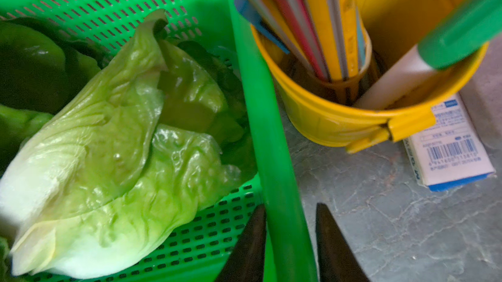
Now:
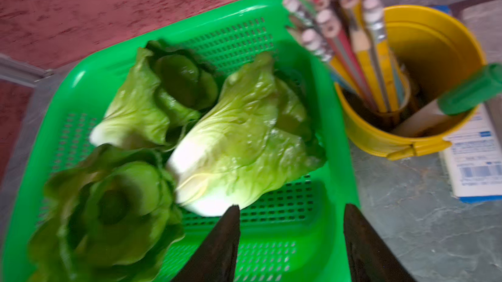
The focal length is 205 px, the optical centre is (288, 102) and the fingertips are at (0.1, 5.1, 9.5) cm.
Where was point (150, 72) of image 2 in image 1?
out of view
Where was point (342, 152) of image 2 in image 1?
[276, 151]
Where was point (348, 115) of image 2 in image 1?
[287, 90]
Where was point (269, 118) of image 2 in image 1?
[146, 108]
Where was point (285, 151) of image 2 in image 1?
[187, 162]
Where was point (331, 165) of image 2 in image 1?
[263, 173]
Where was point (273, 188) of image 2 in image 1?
[181, 222]
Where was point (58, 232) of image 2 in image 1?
out of view
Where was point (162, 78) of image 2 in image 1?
out of view
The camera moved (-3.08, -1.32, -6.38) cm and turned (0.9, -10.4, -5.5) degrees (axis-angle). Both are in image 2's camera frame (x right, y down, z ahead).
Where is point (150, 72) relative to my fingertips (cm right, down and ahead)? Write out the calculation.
Match in image 1: out of view, so can't triangulate
Depth ≈ 20.7 cm
Right of the camera ≈ -13.9 cm
Down from the camera ≈ -2.8 cm
From the fingertips = (right, down, depth) − fingertips = (-13.9, -2.8, 20.7) − (0.1, 5.1, 9.5) = (-14.0, -7.9, 11.2) cm
Between the fingers? no
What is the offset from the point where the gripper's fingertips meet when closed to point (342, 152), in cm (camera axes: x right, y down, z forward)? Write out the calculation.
Match in image 1: (276, 151)
Lens distortion: small
Corrected for the turn = (276, 151) rotated by (-0.9, 10.4, 5.5) degrees = (308, 155)
Shift in x = 308 − 342 = -34 px
Pixels from centre = 308 − 288 = 20 px
Depth = (focal length × move right − pixels from centre × move ahead) / shift = (205 × (-3.08) − 20 × (-6.38)) / (-34) = (-631.4 − (-127.6)) / (-34) = -503.8 / (-34) = 14.8 cm
Right of the camera ≈ 3.9 cm
Down from the camera ≈ 3.4 cm
From the fingertips = (right, down, depth) − fingertips = (3.9, 3.4, 14.8) − (0.1, 5.1, 9.5) = (3.8, -1.7, 5.3) cm
Between the fingers? no
